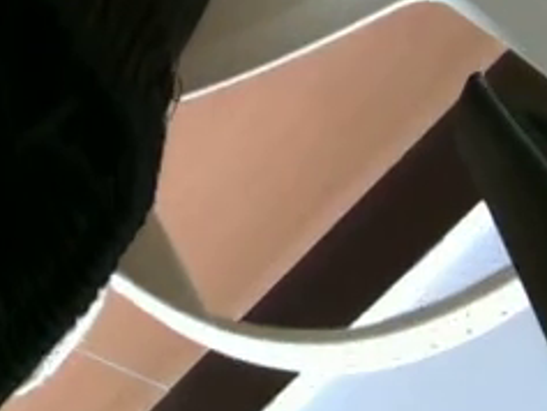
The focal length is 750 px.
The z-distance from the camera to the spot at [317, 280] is 0.75 meters.
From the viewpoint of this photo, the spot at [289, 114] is 0.66 meters away.
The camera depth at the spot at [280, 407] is 0.71 meters.
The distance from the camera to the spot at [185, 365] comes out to 0.78 meters.
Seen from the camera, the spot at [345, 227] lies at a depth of 0.74 meters.
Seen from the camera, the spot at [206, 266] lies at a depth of 0.71 meters.
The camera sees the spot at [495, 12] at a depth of 0.27 meters.
